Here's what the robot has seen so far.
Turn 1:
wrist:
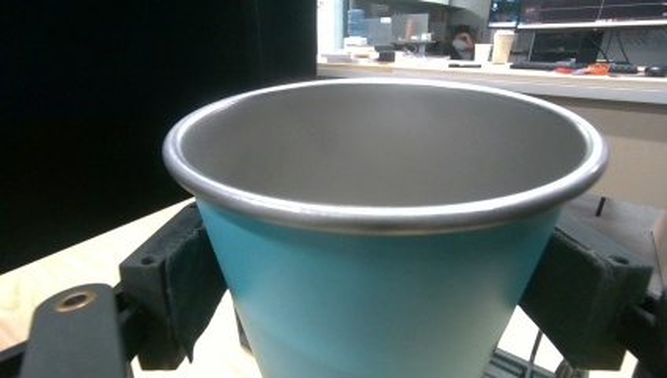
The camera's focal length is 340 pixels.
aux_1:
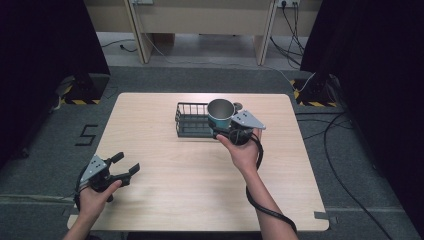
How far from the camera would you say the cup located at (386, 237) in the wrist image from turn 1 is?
About 44 mm.
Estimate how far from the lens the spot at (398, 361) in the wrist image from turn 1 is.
About 60 mm.
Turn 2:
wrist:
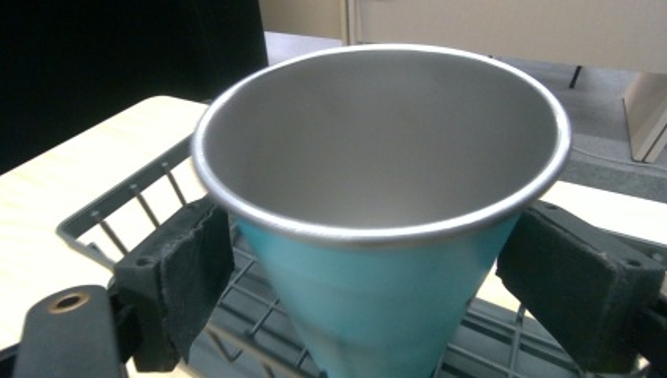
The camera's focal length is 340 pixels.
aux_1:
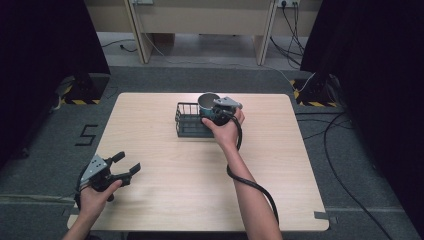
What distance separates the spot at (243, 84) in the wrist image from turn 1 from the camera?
About 1298 mm.
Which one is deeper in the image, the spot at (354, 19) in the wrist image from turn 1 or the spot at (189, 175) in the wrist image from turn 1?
The spot at (354, 19) in the wrist image from turn 1.
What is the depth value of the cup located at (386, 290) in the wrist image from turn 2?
About 54 mm.
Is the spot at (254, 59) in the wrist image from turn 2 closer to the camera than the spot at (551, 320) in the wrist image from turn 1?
No.
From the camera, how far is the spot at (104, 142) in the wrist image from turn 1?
About 972 mm.
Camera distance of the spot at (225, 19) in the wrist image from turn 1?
About 1173 mm.
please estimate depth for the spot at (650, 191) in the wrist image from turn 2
About 1172 mm.
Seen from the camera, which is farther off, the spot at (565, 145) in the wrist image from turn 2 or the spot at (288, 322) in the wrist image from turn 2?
The spot at (288, 322) in the wrist image from turn 2.
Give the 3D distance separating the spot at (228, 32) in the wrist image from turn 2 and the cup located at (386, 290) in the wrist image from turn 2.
About 1412 mm.
